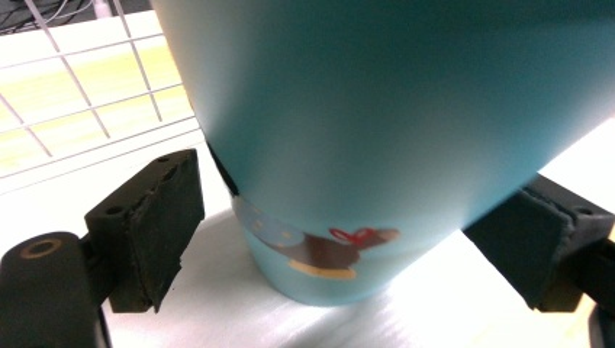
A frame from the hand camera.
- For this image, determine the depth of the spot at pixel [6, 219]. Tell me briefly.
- About 126 mm.
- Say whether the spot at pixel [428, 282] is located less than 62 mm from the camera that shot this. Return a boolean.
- false
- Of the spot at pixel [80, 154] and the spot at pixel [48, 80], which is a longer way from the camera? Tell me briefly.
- the spot at pixel [48, 80]
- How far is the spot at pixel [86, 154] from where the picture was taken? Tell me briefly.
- The spot at pixel [86, 154] sits about 189 mm away.
